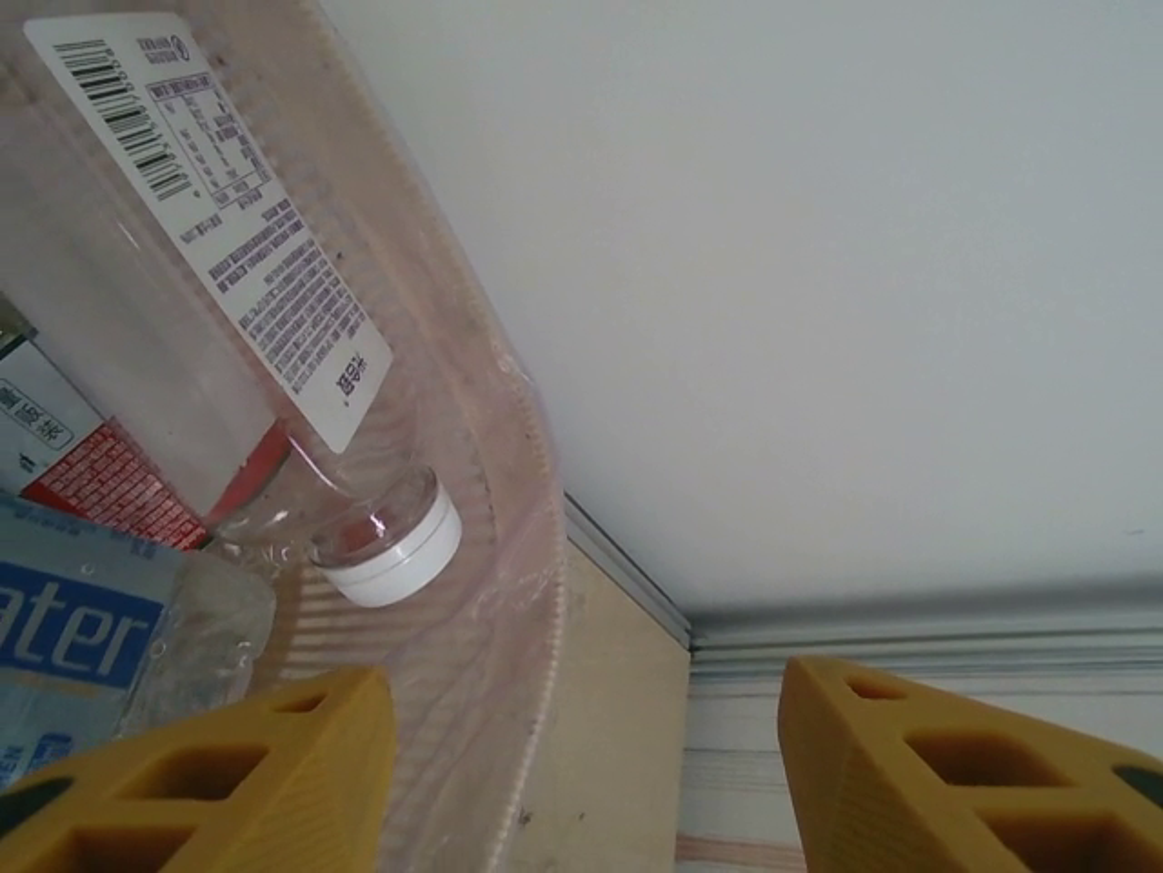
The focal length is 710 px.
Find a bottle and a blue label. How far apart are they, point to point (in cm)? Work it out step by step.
Bottle: at (131, 635), depth: about 13.4 cm
Blue label: at (66, 628), depth: about 12.8 cm
Offset across the image: about 0.9 cm
Depth offset = 13.4 - 12.8 = 0.6 cm
Distance = sqrt(offset across the image^2 + depth offset^2) = sqrt(0.9^2 + 0.6^2) = 1.1 cm
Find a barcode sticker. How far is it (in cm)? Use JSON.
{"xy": [135, 73], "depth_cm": 14.0}
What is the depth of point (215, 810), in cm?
6.0
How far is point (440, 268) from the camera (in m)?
0.19
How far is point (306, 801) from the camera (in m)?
0.07
